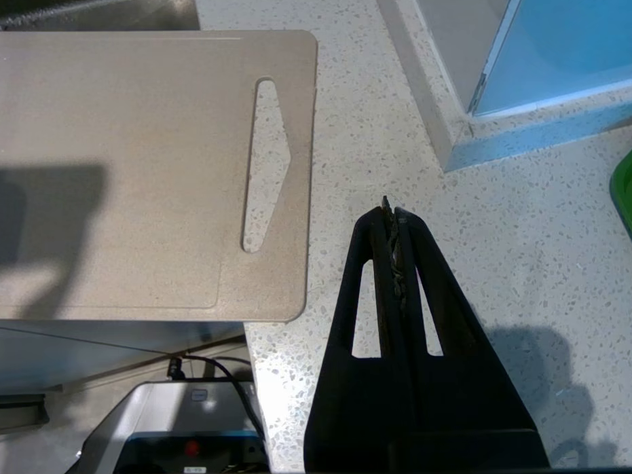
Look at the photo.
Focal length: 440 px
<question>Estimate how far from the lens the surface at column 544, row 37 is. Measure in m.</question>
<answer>0.232 meters.</answer>
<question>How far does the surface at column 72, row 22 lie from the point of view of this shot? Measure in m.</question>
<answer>0.676 meters.</answer>
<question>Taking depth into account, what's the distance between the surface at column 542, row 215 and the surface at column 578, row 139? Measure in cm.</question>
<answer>7.7 centimeters.</answer>
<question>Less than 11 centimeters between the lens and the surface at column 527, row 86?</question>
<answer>Nope.</answer>
